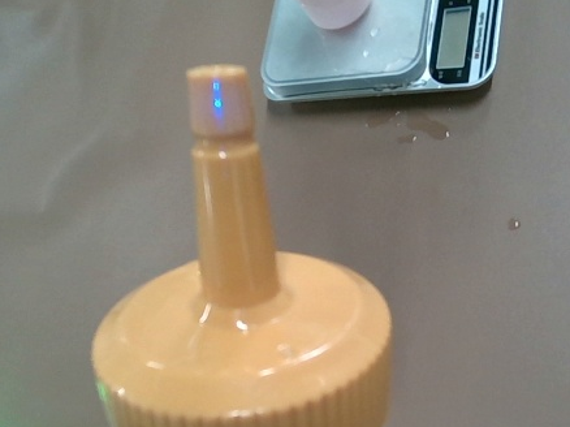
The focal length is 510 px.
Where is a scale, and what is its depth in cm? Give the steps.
Position in the image: (426, 35)
Edges: (267, 42), (498, 26)
Size in the image = sqrt((498 - 267)^2 + (42 - 26)^2) = 232 px
Actual size: about 19.6 cm
Depth = focal length * actual size / size in the image = 510 * 19.6 / 232 = 43.1 cm
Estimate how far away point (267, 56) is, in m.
0.450
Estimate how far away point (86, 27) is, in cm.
62.1
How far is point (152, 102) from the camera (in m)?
0.545
